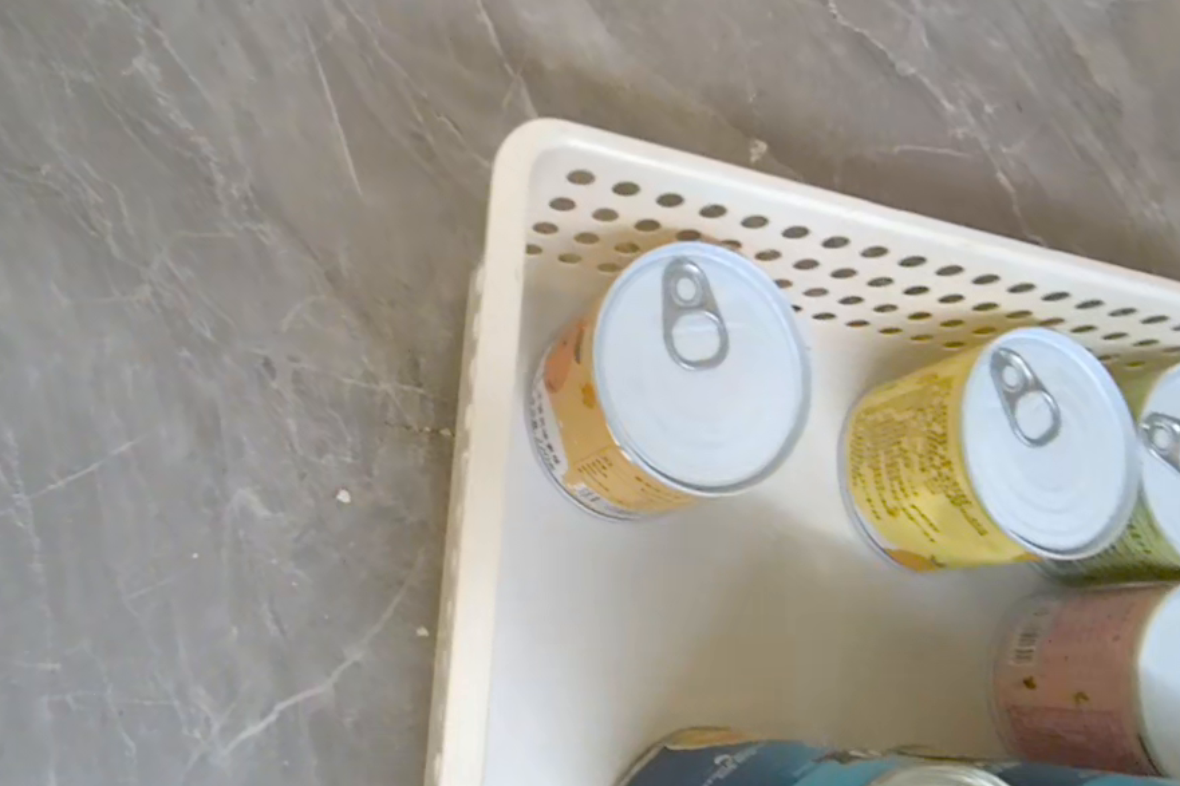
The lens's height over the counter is 30.0 cm.
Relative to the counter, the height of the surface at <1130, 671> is 5.7 cm.
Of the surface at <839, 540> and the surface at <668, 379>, the surface at <839, 540> is lower.
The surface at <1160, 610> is 6.1 cm above the counter.
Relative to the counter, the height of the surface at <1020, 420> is 6.3 cm.
